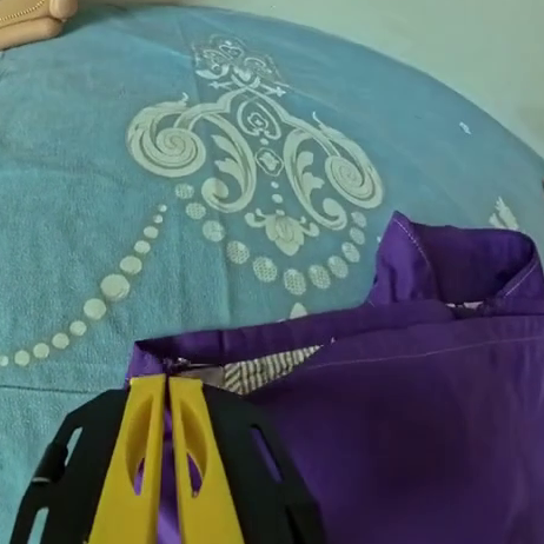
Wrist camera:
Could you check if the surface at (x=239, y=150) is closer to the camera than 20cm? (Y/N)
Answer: N
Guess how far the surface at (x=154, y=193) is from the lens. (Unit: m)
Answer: 0.264
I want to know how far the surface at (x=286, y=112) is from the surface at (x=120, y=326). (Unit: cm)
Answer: 29.3
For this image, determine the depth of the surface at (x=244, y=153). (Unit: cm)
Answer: 31.4
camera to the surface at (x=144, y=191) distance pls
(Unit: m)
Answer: 0.262
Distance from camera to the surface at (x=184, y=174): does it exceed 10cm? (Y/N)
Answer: Y
